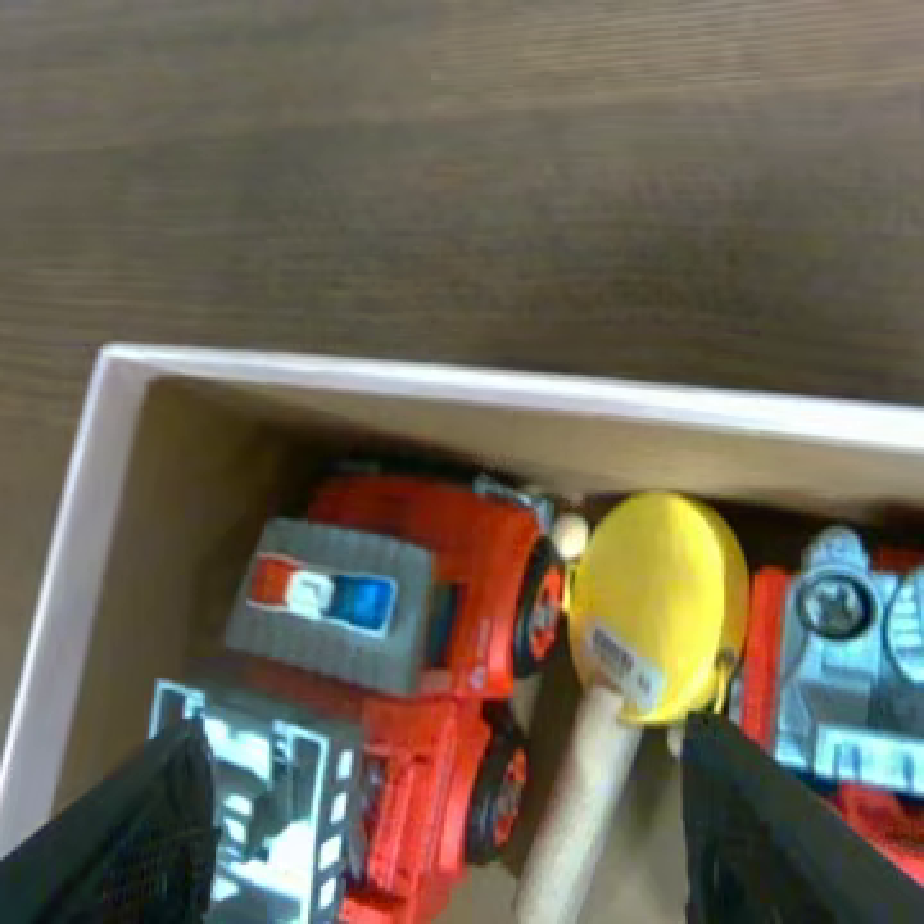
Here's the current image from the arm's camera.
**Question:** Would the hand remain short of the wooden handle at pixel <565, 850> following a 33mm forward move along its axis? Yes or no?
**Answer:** Yes.

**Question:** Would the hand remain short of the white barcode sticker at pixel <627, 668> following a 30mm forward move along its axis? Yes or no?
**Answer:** Yes.

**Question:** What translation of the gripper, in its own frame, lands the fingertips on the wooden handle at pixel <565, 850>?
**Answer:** 1.2in to the right; 3.4in down; 2.4in forward.

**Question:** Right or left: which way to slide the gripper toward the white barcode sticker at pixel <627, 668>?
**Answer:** Right.

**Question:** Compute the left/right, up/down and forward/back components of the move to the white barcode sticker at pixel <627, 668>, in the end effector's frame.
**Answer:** 1.7in to the right; 1.7in down; 2.8in forward.

